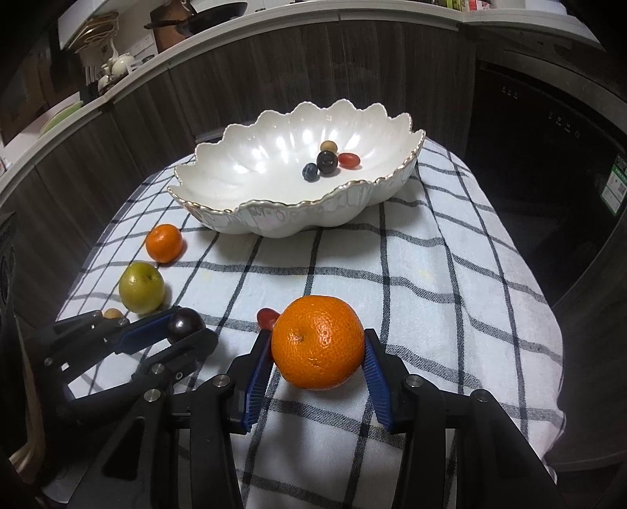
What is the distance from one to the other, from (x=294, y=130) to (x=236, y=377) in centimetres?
35.4

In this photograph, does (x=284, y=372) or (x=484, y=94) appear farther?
(x=484, y=94)

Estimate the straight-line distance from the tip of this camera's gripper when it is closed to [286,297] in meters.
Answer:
0.063

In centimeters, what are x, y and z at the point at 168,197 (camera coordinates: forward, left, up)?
(32.8, 24.4, 11.9)

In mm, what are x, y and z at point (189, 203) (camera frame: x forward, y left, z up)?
(162, 98, 51)

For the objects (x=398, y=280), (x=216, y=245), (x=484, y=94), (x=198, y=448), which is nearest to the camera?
(x=198, y=448)

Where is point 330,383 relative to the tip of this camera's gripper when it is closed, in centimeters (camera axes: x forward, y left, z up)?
(-3.3, -0.4, -1.2)

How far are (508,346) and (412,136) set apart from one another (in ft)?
0.696

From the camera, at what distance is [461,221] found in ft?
0.656

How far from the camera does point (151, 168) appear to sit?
0.827 meters

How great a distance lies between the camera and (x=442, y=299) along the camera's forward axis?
0.155 metres

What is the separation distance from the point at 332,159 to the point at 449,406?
0.262 m

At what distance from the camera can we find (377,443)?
0.108 meters

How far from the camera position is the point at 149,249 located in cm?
21.6

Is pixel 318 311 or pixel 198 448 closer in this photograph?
pixel 198 448

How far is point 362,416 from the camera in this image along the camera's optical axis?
12.1 centimetres

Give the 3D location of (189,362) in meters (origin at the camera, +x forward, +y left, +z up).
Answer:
(0.111, 0.069, -0.049)

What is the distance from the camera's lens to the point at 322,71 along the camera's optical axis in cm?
54.0

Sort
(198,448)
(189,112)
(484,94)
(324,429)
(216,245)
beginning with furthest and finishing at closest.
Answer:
(189,112) → (484,94) → (216,245) → (324,429) → (198,448)

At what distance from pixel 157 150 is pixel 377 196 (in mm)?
1029

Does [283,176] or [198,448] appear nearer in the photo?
[198,448]

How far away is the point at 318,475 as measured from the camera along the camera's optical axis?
0.101 meters

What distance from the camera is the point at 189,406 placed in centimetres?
6.5

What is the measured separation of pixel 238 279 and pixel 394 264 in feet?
0.431

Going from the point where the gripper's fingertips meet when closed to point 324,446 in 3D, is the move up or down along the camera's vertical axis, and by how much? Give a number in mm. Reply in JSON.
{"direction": "down", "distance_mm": 65}

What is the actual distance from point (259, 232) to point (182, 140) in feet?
2.869

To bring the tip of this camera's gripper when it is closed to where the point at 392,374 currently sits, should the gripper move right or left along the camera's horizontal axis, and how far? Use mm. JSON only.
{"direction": "right", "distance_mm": 26}
